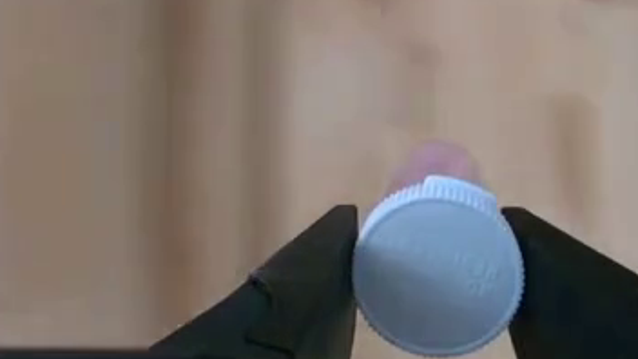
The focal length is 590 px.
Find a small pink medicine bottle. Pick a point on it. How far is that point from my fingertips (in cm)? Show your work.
Where the fingertips would meet: at (438, 236), depth ~ 11.0 cm
Small pink medicine bottle: at (437, 263), depth ~ 8.8 cm
Forward = object depth - fingertip depth = 8.8 - 11.0 = -2.2 cm
Right of the fingertips ~ -0.2 cm
Down from the fingertips ~ 0.0 cm
Straight-line distance = sqrt(forward**2 + right**2 + down**2) = sqrt((-2.2)**2 + (-0.2)**2 + 0.0**2) = 2.2 cm
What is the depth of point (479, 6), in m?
0.415
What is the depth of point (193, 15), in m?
0.393
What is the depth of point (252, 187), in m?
0.371
